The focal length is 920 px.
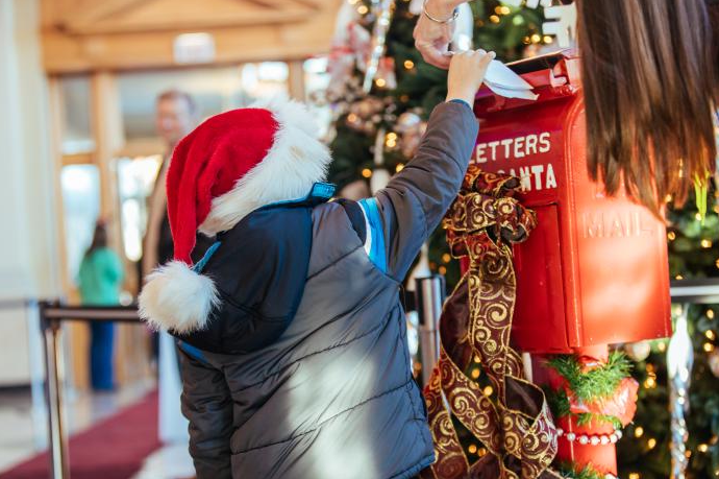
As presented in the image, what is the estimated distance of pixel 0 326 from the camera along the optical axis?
28.6 feet

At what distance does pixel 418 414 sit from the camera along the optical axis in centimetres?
196

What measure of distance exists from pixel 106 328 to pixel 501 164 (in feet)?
25.1

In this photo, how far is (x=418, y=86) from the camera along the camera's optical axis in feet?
10.4

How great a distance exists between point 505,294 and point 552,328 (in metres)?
0.13

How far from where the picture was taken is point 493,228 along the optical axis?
6.59ft

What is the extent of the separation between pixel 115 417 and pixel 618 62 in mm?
5938

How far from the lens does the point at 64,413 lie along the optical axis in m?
3.66

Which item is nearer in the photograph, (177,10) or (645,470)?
(645,470)

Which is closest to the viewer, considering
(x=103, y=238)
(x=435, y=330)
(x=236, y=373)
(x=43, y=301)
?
(x=236, y=373)

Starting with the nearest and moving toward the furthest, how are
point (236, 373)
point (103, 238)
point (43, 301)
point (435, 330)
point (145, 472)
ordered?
point (236, 373), point (435, 330), point (43, 301), point (145, 472), point (103, 238)

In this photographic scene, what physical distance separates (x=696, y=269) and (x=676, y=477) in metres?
0.71

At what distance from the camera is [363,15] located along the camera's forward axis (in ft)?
12.2

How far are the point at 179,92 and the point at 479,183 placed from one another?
3182mm

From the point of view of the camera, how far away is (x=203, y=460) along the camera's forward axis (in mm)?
2020

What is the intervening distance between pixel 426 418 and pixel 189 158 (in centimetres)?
77

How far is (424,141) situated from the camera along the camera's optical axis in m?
1.94

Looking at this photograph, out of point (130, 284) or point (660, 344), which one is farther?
point (130, 284)

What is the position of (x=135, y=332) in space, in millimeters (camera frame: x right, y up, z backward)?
(-2394, -993, -9809)

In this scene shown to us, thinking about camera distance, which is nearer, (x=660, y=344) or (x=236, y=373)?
(x=236, y=373)

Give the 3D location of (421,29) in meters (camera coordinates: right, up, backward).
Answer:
(0.14, 0.47, -2.06)

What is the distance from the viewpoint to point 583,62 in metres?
1.86

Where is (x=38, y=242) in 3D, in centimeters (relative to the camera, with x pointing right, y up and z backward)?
(-334, -3, -951)
